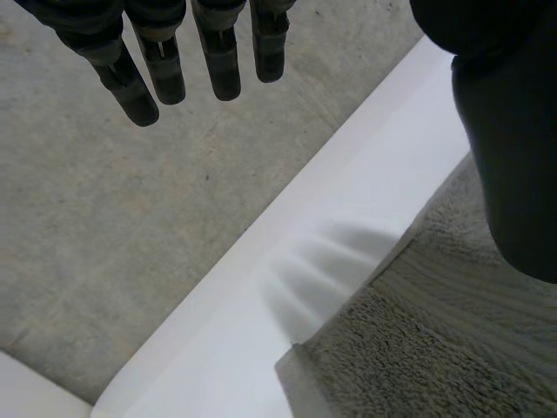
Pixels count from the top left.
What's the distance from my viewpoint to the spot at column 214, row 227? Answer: approx. 52.1 centimetres
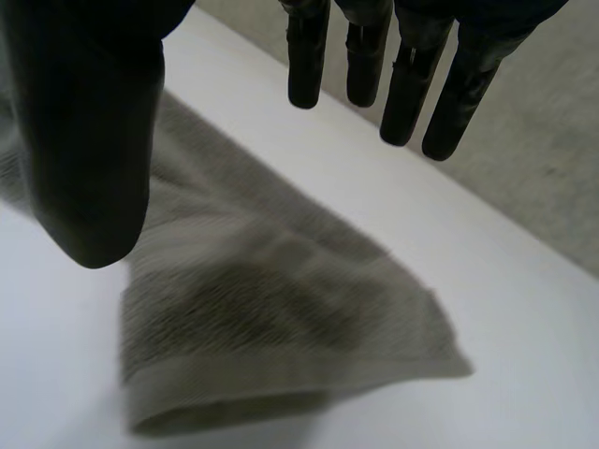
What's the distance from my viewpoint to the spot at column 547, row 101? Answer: approx. 59.9 centimetres
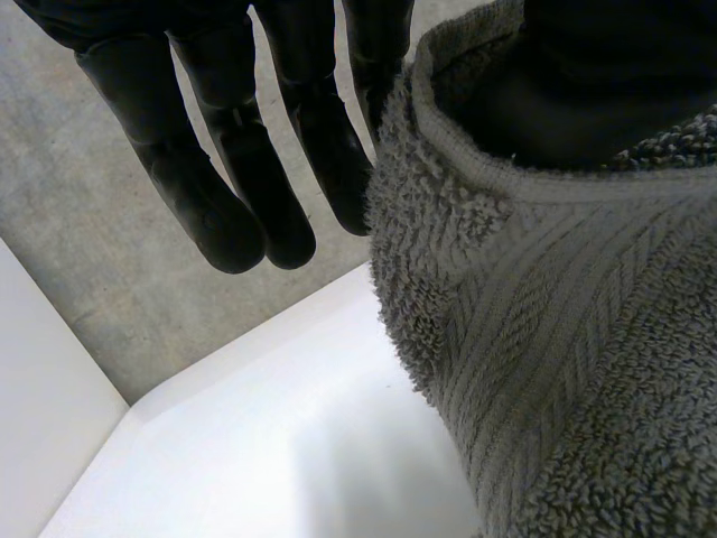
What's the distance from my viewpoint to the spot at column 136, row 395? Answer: approx. 61.7 centimetres
